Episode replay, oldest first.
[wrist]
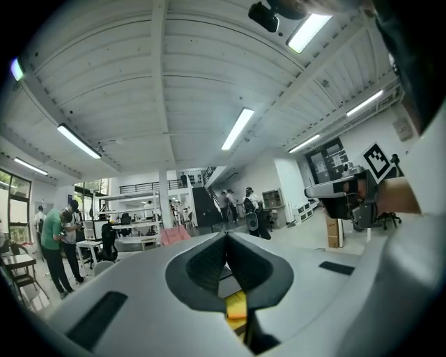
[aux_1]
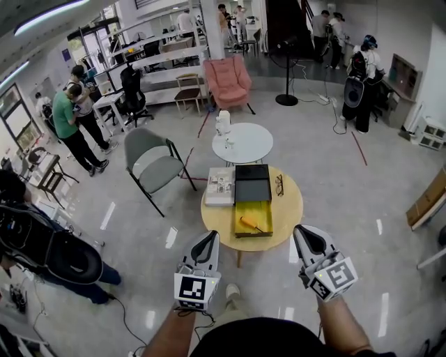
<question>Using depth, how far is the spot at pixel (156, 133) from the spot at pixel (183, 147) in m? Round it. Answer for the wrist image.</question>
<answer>about 0.9 meters</answer>
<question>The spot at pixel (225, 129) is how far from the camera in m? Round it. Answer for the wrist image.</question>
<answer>about 2.4 meters</answer>
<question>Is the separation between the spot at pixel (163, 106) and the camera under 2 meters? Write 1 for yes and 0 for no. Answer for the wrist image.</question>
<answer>1</answer>
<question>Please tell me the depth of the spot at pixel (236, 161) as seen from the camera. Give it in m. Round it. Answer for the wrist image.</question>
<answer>about 4.2 meters</answer>
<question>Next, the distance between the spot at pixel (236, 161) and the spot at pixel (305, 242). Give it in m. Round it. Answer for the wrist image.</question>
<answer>about 3.5 meters</answer>
